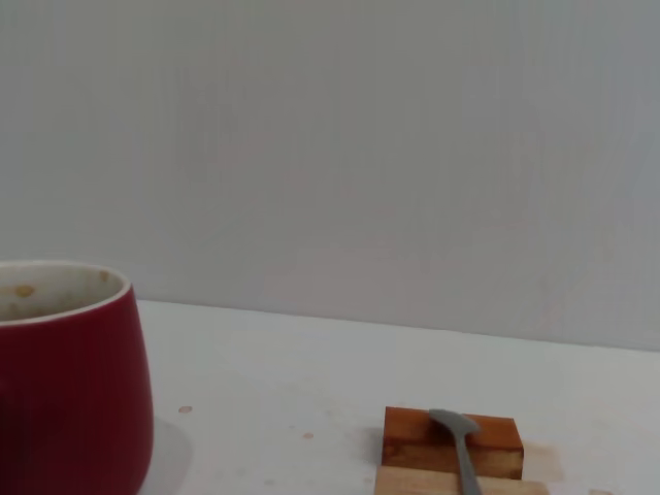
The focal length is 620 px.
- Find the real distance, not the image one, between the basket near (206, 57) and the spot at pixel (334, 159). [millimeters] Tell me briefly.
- I can't see the basket here.
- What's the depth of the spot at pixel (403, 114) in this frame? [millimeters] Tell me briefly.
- Its depth is about 410 mm.
